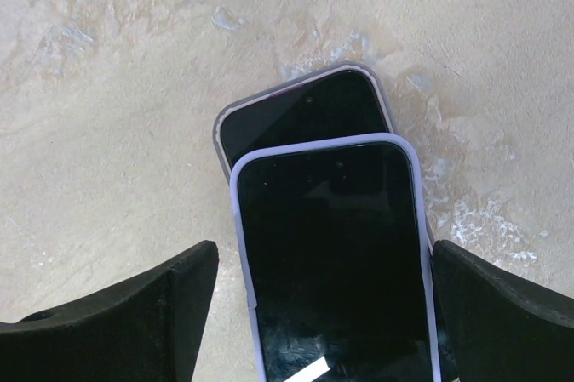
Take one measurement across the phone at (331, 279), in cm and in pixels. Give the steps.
Physical span ~ 7.5 cm
Opposite edges: (247, 289), (429, 268)
Span in the image = sqrt((429 - 247)**2 + (289 - 268)**2) = 183 px
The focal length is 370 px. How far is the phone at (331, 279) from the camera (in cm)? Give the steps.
Depth = focal length * physical span / span in the image = 370 * 7.5 / 183 = 15.2 cm
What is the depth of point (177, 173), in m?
0.173
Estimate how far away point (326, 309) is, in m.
0.153
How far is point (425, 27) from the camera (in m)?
0.164
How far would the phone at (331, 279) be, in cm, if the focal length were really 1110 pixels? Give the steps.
Depth = focal length * physical span / span in the image = 1110 * 7.5 / 183 = 45.5 cm
